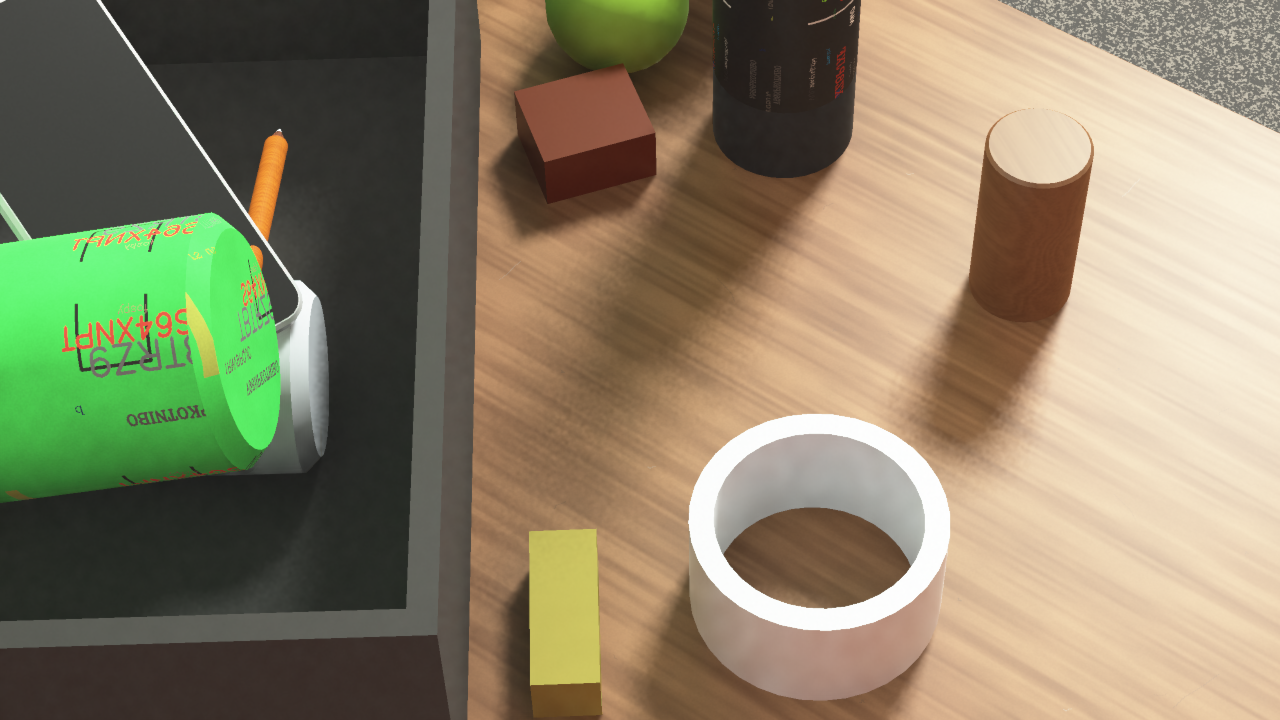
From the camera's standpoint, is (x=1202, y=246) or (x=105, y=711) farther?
(x=1202, y=246)

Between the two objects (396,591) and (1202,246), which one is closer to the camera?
(396,591)

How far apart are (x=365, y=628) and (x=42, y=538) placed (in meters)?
0.217

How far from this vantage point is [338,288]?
1066 millimetres

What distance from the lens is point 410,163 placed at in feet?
3.633

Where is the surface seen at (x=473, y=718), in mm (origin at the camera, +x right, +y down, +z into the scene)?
(-60, 130, 946)

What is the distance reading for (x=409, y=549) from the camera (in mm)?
847

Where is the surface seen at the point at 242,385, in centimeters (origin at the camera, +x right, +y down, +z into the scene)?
(-13.1, 0.8, 86.2)

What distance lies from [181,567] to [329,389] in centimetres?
9.7

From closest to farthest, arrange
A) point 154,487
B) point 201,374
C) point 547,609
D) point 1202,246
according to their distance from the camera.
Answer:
point 201,374, point 547,609, point 154,487, point 1202,246

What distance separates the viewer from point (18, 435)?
0.846 m

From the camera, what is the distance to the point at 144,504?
1.003 meters

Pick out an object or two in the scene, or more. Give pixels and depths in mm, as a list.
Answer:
- block (564, 623): 942 mm

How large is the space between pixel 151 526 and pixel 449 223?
0.175 m

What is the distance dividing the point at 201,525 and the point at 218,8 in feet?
0.812

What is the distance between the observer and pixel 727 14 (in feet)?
3.421

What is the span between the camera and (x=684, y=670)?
956mm

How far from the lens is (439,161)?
0.950 meters
